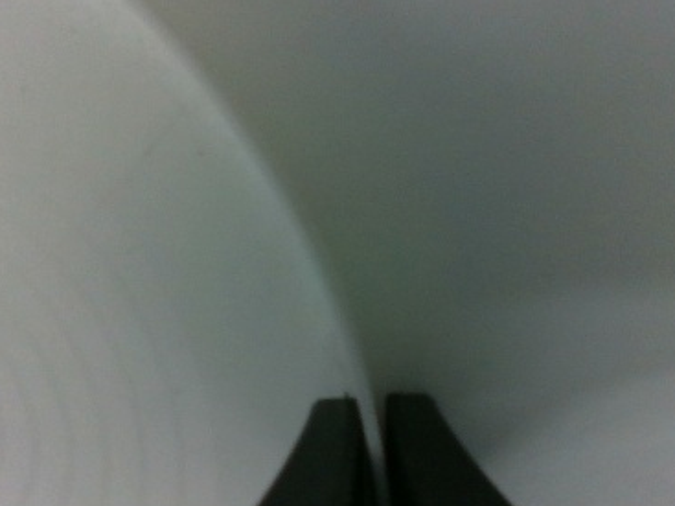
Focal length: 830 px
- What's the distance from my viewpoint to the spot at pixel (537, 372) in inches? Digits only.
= 4.3
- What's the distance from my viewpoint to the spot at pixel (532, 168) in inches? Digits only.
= 4.1
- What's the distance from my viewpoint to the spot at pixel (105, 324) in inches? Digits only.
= 5.3
